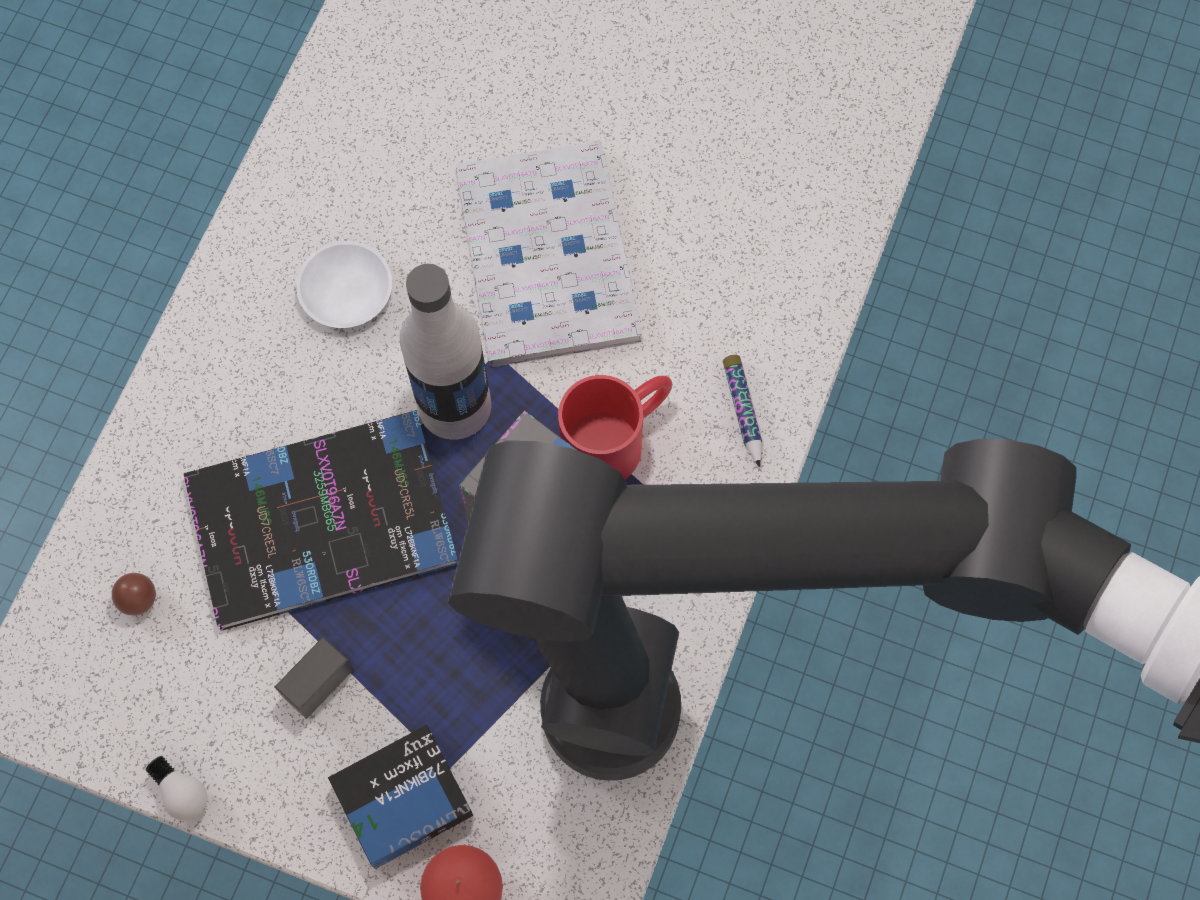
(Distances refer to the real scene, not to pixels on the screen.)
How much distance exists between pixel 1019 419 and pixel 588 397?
0.996m

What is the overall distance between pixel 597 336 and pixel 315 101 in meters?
0.340

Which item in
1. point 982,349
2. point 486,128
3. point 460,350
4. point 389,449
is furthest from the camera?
point 982,349

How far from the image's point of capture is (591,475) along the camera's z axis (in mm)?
952

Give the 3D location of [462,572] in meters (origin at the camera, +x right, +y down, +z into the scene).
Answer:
(-0.074, 0.066, 0.946)

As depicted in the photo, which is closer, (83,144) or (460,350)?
(460,350)

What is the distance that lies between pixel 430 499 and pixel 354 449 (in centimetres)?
7.6

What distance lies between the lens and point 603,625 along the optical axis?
3.446ft

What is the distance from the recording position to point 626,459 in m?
1.380

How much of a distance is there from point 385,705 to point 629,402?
0.992 feet

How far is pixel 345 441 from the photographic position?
4.663 ft

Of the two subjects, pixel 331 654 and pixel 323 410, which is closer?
pixel 331 654

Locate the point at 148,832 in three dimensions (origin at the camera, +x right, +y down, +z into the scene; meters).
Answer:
(-0.529, 0.448, 2.067)

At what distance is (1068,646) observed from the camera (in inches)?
84.15

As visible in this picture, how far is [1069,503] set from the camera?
1.058m

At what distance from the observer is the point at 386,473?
4.631 ft

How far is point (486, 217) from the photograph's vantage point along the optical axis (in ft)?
4.884
